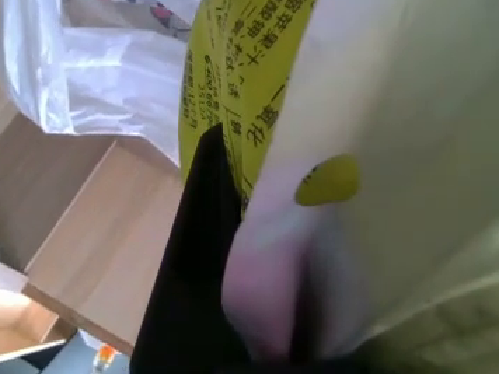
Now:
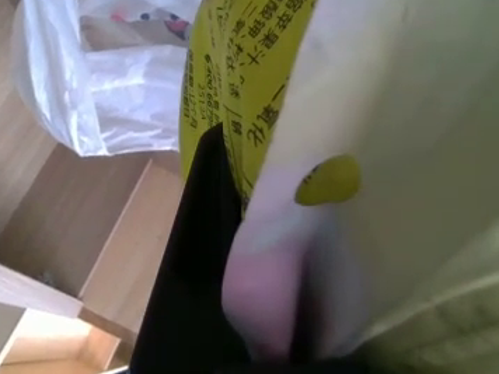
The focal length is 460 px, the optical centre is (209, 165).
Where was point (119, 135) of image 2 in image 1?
[88, 115]
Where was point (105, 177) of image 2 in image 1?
[66, 153]
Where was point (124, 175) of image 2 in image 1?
[85, 154]
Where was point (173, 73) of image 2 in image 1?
[153, 60]
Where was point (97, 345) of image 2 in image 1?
[35, 318]
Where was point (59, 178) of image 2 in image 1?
[17, 148]
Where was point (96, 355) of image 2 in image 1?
[33, 327]
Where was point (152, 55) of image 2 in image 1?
[133, 39]
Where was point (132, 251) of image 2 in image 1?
[85, 230]
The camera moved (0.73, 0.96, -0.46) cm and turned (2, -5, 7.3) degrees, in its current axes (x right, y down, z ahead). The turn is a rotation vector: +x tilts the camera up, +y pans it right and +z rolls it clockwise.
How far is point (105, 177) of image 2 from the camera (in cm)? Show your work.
Match in image 1: (66, 153)
Lens distortion: small
Without the rotation = (66, 153) rotated by (-2, 5, -7.3) degrees = (109, 184)
Parallax in y = 184 − 177 = 7 px, too small to triangulate
Depth ≈ 68.4 cm
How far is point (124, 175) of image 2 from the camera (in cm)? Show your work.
Match in image 1: (85, 154)
Lens distortion: small
Without the rotation = (85, 154) rotated by (-2, 5, -7.3) degrees = (128, 183)
Parallax in y = 183 − 175 = 8 px, too small to triangulate
Depth ≈ 68.8 cm
